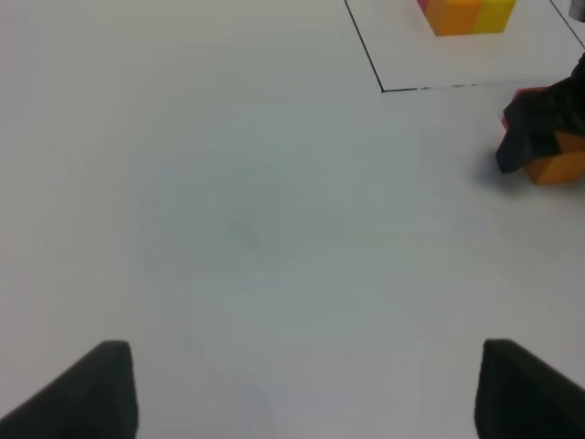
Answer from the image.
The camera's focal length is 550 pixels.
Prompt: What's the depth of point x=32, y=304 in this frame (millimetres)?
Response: 384 millimetres

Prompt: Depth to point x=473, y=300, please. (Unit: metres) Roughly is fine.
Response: 0.41 metres

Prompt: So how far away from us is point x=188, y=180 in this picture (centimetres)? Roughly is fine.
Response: 46 centimetres

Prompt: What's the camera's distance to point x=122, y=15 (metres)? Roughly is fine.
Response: 0.59 metres

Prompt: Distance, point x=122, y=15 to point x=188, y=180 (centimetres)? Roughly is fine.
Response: 24 centimetres

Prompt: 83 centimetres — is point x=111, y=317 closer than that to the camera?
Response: yes

